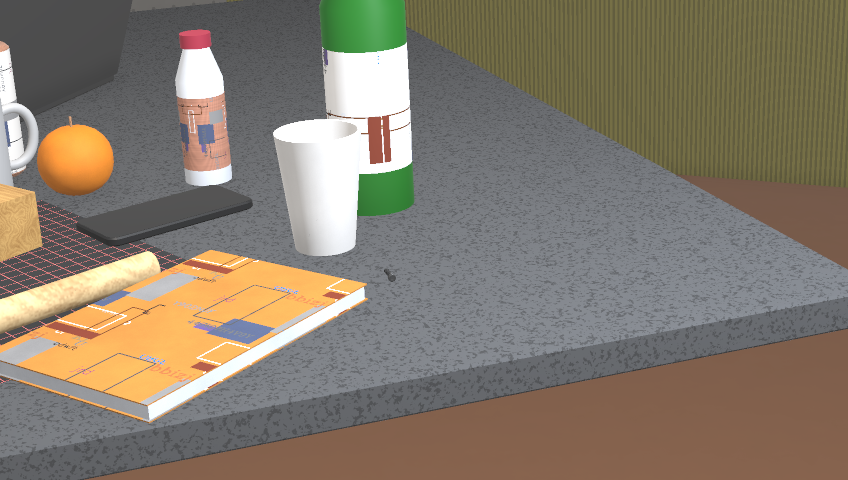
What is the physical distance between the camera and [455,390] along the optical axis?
99.0 centimetres

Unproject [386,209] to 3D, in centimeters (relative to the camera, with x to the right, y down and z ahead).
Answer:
(-3.4, -2.8, 129.8)

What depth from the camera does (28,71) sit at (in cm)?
163.9

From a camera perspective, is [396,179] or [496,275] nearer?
[496,275]

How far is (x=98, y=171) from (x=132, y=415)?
485 mm

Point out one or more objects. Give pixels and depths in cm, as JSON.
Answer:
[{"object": "phone", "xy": [163, 215], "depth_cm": 129.8}, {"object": "book", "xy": [176, 333], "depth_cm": 102.9}]

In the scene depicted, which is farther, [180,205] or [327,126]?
[180,205]

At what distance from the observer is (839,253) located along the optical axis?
11.915 feet

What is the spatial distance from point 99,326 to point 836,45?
3317 mm

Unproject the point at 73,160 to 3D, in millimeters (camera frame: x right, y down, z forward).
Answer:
(-331, -75, 1355)

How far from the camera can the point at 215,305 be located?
1076mm

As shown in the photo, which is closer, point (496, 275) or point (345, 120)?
point (496, 275)

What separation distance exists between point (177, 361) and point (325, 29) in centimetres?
39.2

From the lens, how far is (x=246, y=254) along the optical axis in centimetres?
121.7

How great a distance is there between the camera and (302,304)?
1070 millimetres

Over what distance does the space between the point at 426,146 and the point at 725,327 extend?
0.527 m

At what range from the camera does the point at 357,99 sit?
126.1cm

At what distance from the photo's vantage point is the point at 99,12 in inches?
68.61
